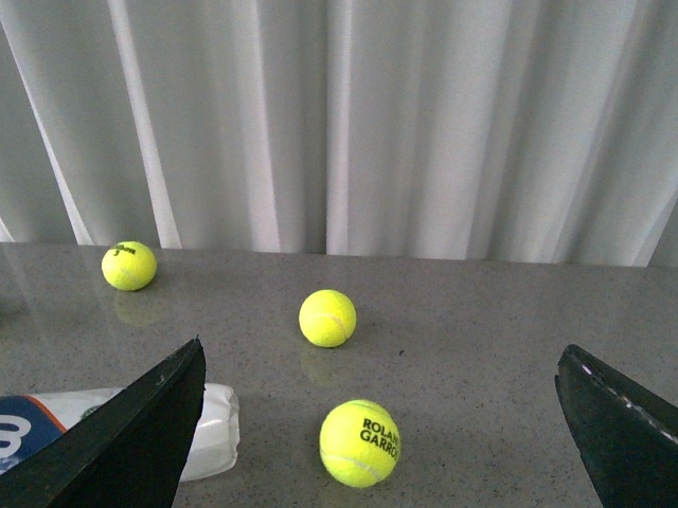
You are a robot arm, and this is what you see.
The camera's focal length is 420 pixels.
How far does the TCP still need to travel forward to reach the level of the ball @ [358, 433] in mm? Leave out the unit.
147
On the wrist camera, does the arm need to shift up or down to be pointed dead at the ball @ [358, 433]?
down
